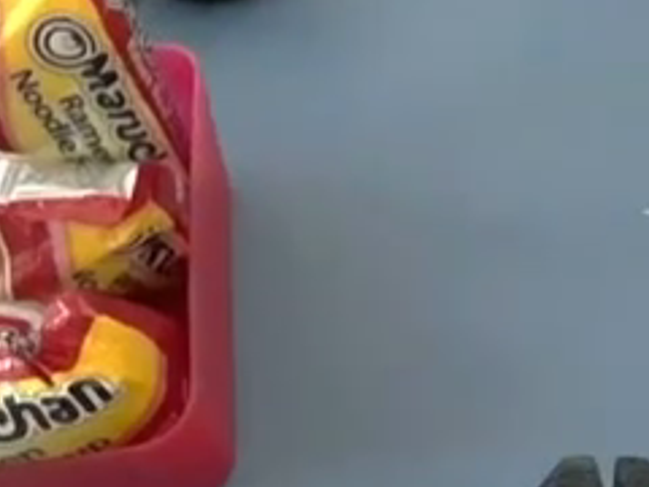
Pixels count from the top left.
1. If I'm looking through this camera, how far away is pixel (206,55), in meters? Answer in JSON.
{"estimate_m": 0.500}
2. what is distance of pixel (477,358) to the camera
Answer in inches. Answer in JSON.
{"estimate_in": 14.0}
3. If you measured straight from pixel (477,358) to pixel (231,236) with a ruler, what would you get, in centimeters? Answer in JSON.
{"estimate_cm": 12.9}
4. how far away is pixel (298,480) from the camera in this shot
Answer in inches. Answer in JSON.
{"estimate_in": 13.5}
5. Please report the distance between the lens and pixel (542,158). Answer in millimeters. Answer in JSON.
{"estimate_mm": 414}
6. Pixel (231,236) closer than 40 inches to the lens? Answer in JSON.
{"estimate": true}
